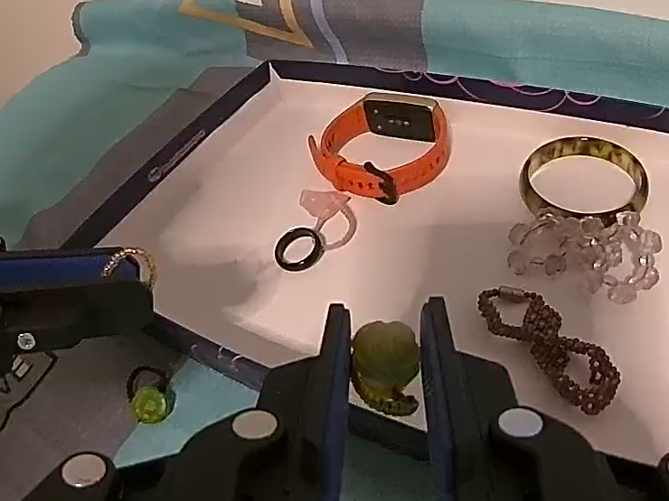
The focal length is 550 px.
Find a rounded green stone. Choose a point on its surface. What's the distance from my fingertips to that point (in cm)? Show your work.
Where the fingertips would meet: at (386, 335), depth ≈ 12.9 cm
Rounded green stone: at (386, 355), depth ≈ 11.8 cm
Forward = object depth - fingertip depth = 11.8 - 12.9 = -1.1 cm
Right of the fingertips ≈ 0.0 cm
Down from the fingertips ≈ 0.1 cm
Straight-line distance = sqrt(forward^2 + right^2 + down^2) = sqrt((-1.1)^2 + 0.0^2 + 0.1^2) = 1.1 cm
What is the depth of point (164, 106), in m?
0.384
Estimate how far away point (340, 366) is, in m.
0.099
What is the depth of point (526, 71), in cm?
34.0
